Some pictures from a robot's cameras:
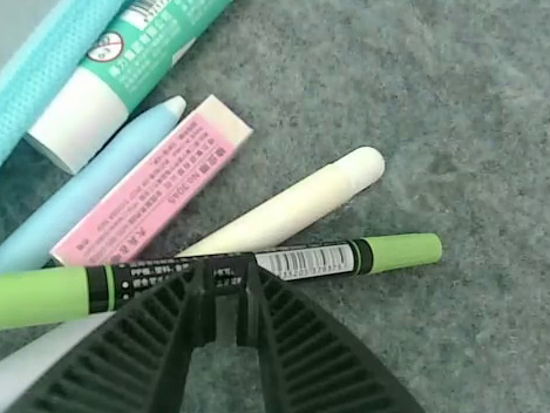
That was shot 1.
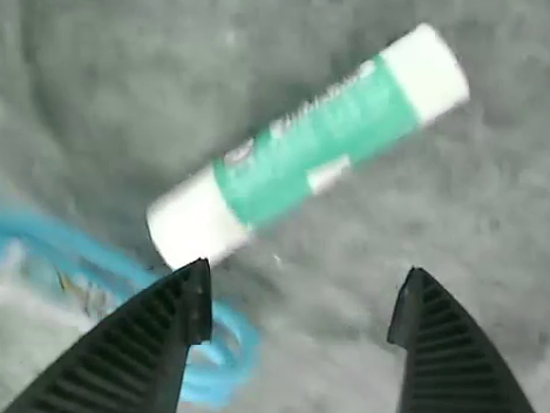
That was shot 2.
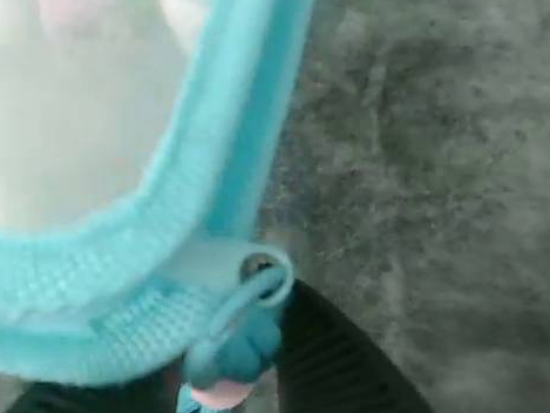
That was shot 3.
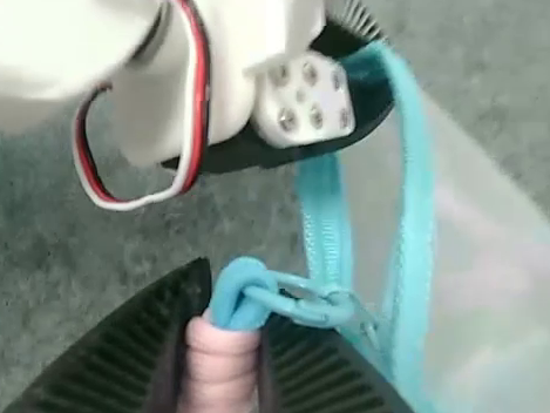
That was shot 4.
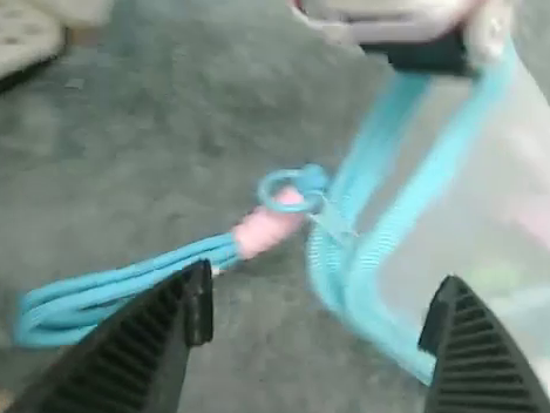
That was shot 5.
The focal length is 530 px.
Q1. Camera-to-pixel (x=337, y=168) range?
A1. 10.3 in

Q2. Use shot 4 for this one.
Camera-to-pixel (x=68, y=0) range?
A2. 3.3 in

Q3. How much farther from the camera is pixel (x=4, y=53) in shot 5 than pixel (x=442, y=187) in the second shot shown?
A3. 2.4 in

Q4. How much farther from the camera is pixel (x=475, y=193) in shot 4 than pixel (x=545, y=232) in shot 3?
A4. 6.9 in

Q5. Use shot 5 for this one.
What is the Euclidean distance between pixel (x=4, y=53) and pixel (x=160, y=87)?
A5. 2.5 in

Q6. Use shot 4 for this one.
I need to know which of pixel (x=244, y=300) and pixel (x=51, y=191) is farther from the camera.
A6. pixel (x=51, y=191)

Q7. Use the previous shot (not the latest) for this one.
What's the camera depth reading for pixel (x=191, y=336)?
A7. 4.5 in

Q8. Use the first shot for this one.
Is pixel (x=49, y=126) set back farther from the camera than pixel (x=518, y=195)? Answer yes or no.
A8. no

